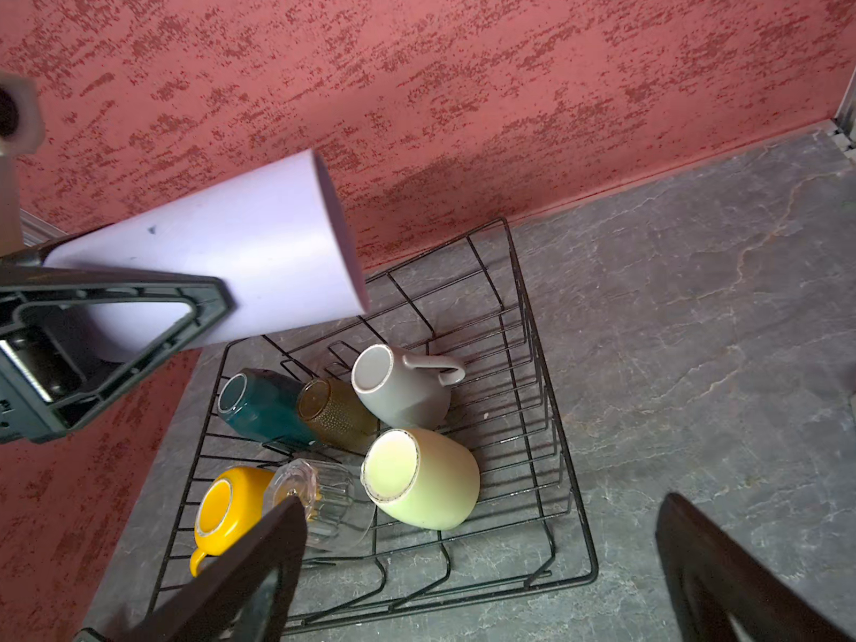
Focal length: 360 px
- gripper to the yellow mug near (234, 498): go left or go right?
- left
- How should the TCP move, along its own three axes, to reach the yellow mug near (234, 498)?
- 25.0 centimeters to the left, 23.4 centimeters down, 18.6 centimeters forward
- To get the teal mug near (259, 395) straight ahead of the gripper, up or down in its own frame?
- down
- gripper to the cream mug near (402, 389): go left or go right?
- left
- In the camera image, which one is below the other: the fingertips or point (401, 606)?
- point (401, 606)
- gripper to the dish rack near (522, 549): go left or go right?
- right
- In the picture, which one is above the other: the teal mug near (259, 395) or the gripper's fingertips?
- the teal mug near (259, 395)
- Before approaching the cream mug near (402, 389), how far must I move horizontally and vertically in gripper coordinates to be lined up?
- 7.8 centimeters to the left, 14.2 centimeters down
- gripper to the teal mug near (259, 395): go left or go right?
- left
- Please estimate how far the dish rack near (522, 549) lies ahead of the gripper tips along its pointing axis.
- 16.0 centimeters
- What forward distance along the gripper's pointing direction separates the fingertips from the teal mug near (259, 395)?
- 27.7 centimeters
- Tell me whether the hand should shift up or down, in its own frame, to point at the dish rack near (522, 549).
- down
